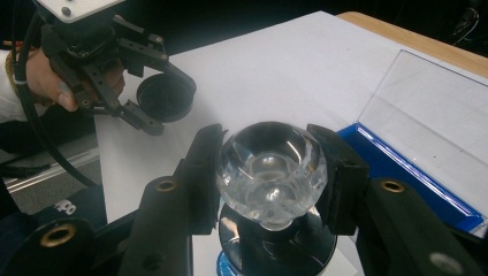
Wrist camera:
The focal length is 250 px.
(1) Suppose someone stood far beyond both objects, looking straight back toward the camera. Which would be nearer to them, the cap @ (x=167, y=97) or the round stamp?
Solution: the cap
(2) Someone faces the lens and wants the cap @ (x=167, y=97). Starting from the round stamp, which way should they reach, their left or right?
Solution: right
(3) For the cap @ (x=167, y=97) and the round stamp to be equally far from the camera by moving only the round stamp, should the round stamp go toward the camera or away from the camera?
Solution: away from the camera
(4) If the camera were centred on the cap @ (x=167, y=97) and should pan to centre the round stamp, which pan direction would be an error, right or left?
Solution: left
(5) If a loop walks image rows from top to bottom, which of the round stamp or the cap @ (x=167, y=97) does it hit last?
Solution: the round stamp
